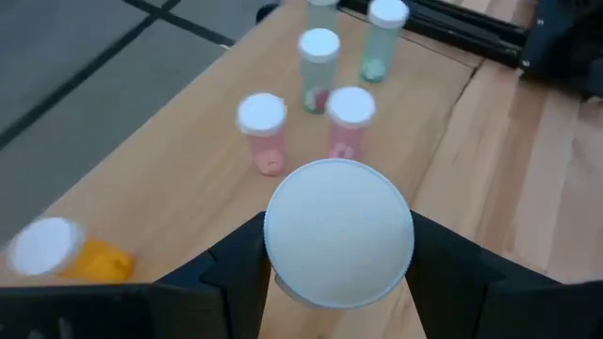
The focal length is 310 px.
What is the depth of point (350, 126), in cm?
17.7
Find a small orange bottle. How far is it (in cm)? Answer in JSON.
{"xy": [53, 249], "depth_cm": 13.7}
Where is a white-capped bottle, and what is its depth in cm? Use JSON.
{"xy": [383, 39], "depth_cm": 23.0}
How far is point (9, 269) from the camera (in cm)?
19.2
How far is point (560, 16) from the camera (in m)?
0.471
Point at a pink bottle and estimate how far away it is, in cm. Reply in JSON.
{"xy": [262, 108], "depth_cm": 17.4}
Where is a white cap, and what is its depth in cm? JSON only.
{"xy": [318, 40], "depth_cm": 20.2}
